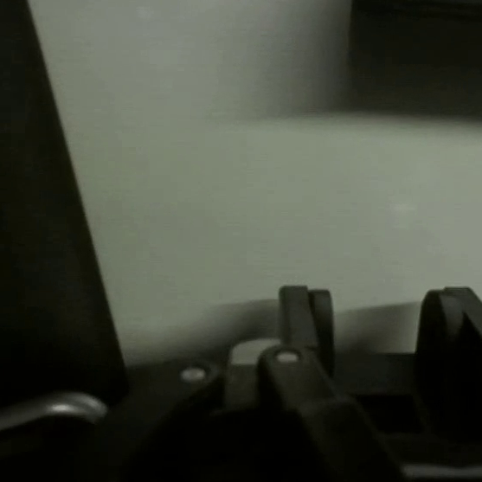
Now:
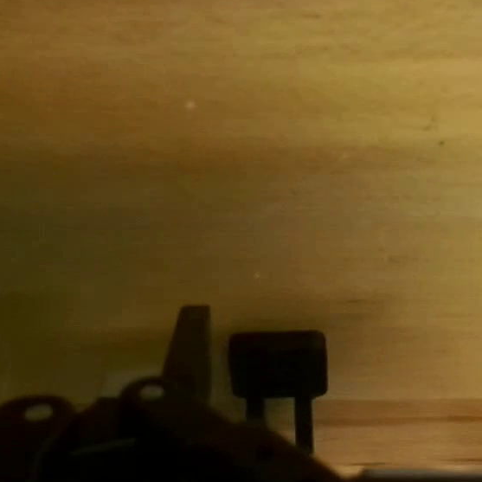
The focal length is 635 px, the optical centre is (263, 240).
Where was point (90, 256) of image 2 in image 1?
out of view
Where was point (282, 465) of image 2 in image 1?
on the gripper
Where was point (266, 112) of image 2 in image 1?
out of view
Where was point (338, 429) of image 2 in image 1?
out of view
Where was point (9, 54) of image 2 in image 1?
out of view
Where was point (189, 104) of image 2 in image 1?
out of view
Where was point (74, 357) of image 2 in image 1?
out of view
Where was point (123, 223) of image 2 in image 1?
out of view
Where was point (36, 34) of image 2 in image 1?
out of view
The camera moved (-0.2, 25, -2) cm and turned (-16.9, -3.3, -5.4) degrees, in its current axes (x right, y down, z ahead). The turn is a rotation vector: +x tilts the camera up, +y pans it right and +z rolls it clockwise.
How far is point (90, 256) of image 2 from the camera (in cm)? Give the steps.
In image 1: out of view, so can't triangulate
Depth ~ 23.8 cm
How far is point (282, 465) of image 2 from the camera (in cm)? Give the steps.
In image 1: it moves with the camera, so can't triangulate
Depth ~ 8.8 cm
